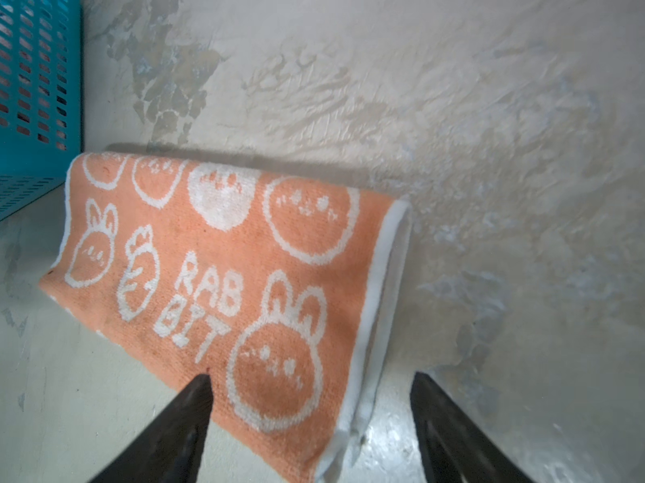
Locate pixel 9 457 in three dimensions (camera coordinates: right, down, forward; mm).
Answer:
(-332, 214, 278)

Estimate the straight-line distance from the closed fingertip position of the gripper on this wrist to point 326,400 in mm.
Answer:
30

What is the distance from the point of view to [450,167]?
121mm

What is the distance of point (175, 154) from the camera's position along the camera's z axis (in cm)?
19.7

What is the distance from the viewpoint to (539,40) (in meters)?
0.11

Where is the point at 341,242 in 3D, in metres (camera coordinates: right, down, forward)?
(0.008, 0.000, 0.116)

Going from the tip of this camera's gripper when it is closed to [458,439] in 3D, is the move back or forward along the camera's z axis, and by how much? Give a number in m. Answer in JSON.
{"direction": "back", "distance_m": 0.026}

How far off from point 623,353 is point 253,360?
0.14 m

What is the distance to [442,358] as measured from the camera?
0.388 ft

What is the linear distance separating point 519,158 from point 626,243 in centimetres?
4.3

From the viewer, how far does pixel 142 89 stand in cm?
22.0

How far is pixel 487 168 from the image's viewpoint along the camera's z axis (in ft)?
0.38

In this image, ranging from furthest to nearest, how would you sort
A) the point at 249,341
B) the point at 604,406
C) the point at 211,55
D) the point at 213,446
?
1. the point at 211,55
2. the point at 213,446
3. the point at 249,341
4. the point at 604,406

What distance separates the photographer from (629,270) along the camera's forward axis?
0.317ft

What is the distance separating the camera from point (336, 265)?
120 mm

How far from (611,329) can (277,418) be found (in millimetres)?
128

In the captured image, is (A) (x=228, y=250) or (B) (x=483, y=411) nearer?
(B) (x=483, y=411)

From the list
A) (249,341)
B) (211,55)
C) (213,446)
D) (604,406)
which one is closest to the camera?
(604,406)

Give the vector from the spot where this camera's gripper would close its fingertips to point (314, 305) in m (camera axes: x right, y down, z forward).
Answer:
(0.001, -0.021, 0.034)

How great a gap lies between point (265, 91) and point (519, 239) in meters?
0.15

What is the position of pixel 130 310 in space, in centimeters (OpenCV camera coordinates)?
(-12.5, 4.2, 17.2)

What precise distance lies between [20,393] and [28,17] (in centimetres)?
34.3

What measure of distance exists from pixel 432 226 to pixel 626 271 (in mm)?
63

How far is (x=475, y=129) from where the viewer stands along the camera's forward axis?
0.388 feet

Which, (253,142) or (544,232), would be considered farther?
(253,142)

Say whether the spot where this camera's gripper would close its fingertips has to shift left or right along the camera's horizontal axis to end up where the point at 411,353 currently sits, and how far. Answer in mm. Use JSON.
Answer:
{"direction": "right", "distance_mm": 44}
